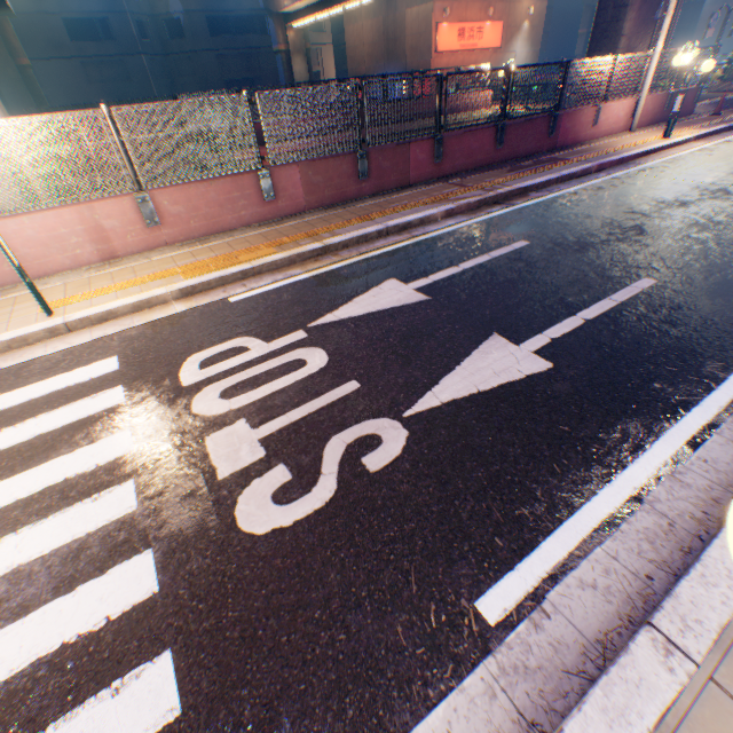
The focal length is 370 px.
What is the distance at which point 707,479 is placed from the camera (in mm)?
2736

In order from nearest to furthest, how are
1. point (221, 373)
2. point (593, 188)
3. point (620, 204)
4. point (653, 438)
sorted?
point (653, 438)
point (221, 373)
point (620, 204)
point (593, 188)

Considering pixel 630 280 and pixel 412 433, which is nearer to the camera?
pixel 412 433

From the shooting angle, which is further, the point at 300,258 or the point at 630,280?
the point at 300,258

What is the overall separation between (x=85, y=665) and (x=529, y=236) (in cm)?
784

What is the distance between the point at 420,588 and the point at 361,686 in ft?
1.98

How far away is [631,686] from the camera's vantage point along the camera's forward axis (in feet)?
5.67

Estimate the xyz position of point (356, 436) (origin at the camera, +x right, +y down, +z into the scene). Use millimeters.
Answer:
(-89, 642, 3338)

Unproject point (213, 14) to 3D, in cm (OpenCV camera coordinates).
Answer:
(-1562, -3598, 3744)

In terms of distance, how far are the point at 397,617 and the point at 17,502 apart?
3.24 metres

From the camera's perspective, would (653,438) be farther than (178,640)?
Yes

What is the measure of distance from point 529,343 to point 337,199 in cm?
626

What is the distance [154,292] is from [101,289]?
3.40ft

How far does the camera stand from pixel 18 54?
2516 cm

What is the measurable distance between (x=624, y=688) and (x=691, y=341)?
3765 mm

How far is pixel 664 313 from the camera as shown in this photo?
452 centimetres

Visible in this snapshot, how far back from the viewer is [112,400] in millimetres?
4016

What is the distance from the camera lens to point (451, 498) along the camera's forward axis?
2.79 meters

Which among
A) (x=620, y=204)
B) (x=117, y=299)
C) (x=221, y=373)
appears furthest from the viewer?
(x=620, y=204)

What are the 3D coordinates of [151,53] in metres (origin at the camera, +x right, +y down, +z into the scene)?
(-21.73, -31.70, 37.09)

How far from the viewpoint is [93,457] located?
339 cm

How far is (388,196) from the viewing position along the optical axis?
8.99m

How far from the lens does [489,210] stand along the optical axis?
8227mm
